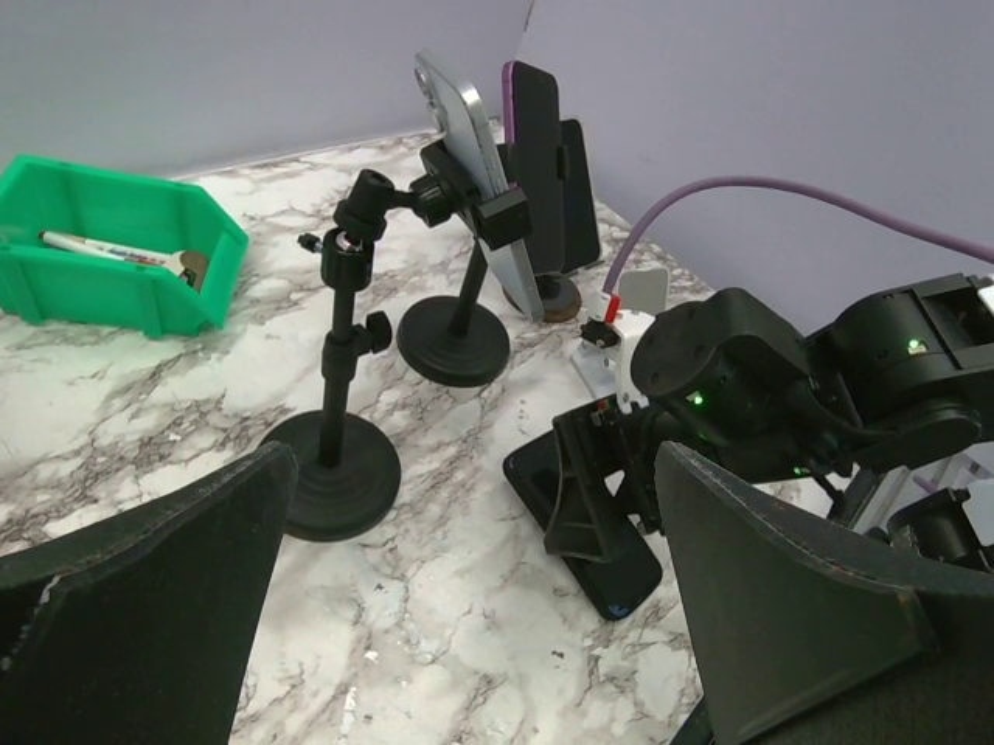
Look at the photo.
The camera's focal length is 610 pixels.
Relative to the end effector, the phone at x=533, y=135 falls on the right.
Ignoring sideways offset, the phone at x=533, y=135 is ahead of the fingertips along the gripper's axis by 32.8 cm.
